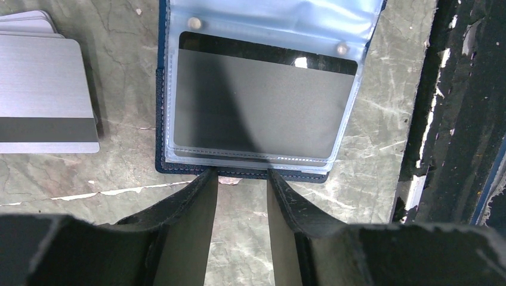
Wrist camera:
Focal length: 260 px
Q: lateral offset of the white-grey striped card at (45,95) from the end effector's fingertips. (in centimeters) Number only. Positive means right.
-8.8

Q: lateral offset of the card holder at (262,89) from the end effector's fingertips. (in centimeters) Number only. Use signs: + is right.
1.1

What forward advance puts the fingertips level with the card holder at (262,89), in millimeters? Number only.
18

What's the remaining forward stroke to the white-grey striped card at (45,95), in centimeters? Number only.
0.9

